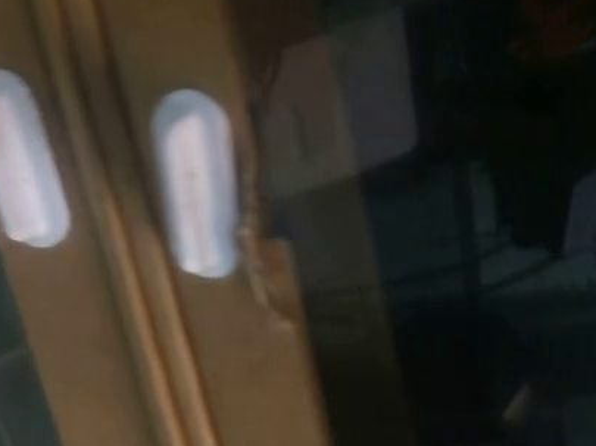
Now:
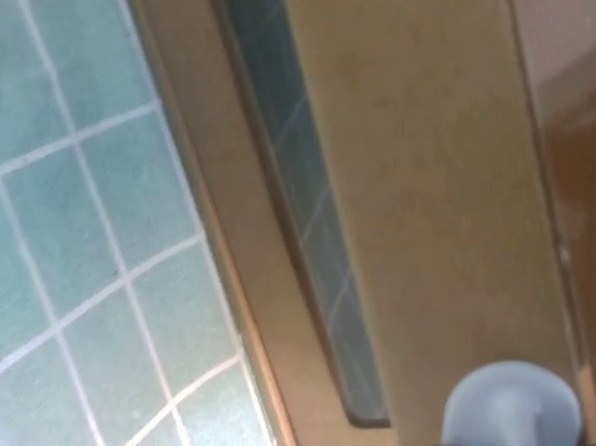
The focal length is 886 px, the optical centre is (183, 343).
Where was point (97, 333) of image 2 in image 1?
out of view
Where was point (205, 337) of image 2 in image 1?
out of view
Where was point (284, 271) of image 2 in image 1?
out of view
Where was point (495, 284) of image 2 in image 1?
out of view
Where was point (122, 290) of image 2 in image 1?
out of view
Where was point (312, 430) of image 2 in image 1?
out of view
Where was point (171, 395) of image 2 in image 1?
out of view
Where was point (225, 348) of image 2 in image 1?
out of view
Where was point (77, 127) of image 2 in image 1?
out of view
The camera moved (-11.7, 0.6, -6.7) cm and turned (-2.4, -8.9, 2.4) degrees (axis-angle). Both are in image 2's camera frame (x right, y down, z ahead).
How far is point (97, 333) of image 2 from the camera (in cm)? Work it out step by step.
In image 1: out of view, so can't triangulate
Depth ≈ 29.3 cm
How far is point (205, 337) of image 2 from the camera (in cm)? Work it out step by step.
In image 1: out of view, so can't triangulate
Depth ≈ 34.3 cm
